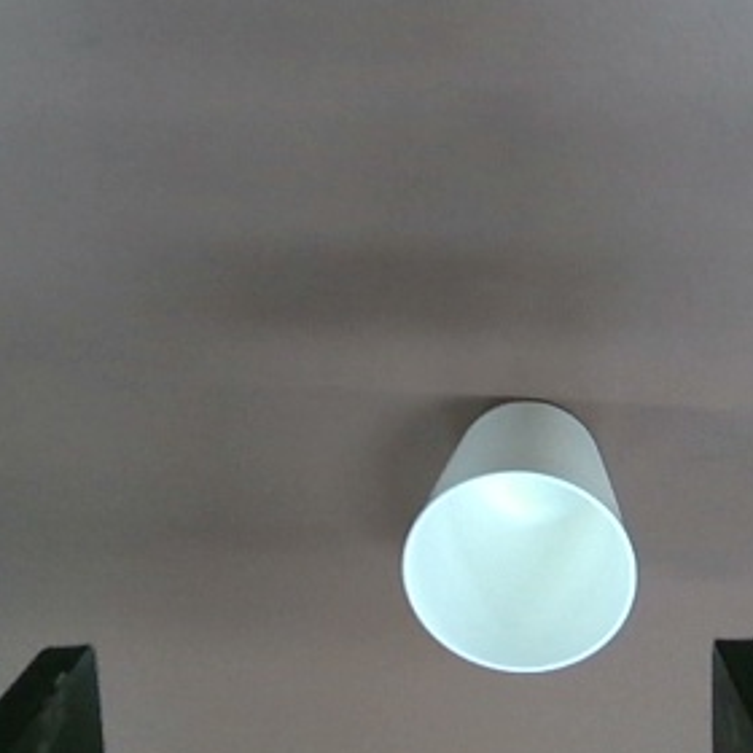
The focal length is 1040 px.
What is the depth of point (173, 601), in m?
0.454
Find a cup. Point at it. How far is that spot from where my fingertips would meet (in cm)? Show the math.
Where the fingertips would meet: pixel (405, 657), depth ≈ 16.4 cm
Cup: pixel (541, 504), depth ≈ 41.7 cm
Ahead = object depth - fingertip depth = 41.7 - 16.4 = 25.3 cm
Right of the fingertips ≈ 3.8 cm
Down from the fingertips ≈ 3.1 cm
Distance = √(ahead² + right² + down²) = √(25.3² + 3.8² + 3.1²) = 25.8 cm
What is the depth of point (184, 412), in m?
0.428
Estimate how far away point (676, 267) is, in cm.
39.2
